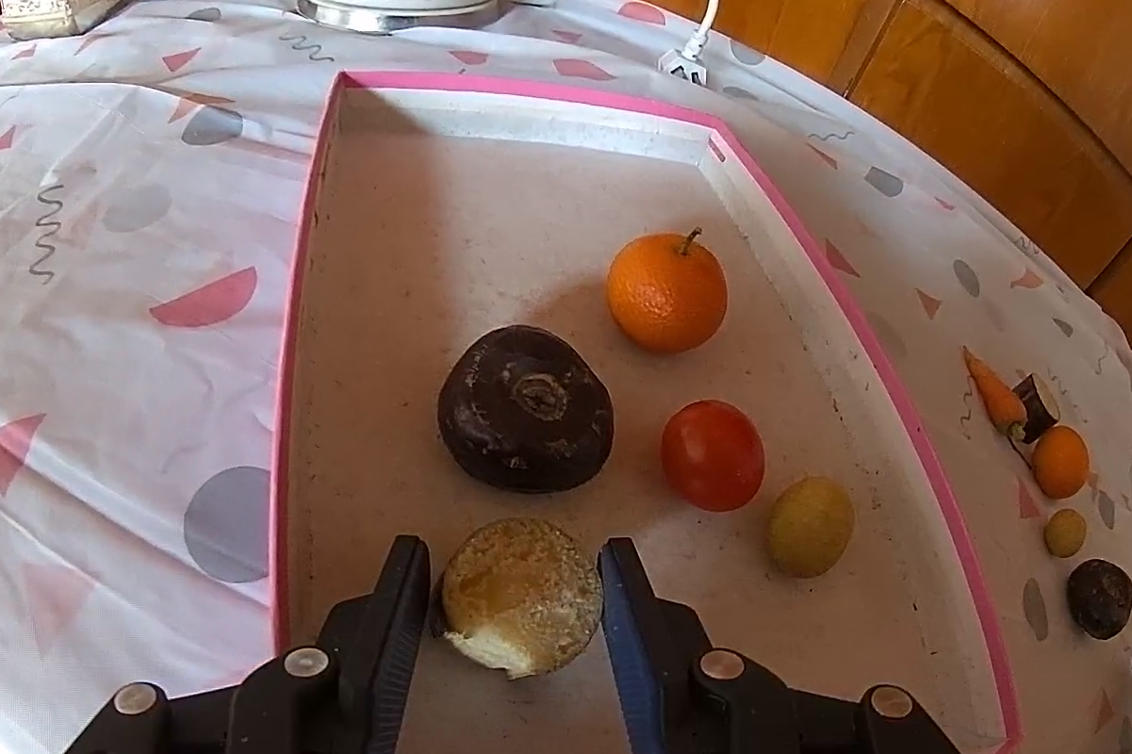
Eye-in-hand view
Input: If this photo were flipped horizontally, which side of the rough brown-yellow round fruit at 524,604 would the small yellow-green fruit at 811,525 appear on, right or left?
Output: Left
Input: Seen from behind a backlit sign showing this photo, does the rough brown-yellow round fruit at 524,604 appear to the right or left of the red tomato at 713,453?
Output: Right
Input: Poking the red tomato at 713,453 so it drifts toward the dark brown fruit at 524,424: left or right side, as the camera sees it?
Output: Right
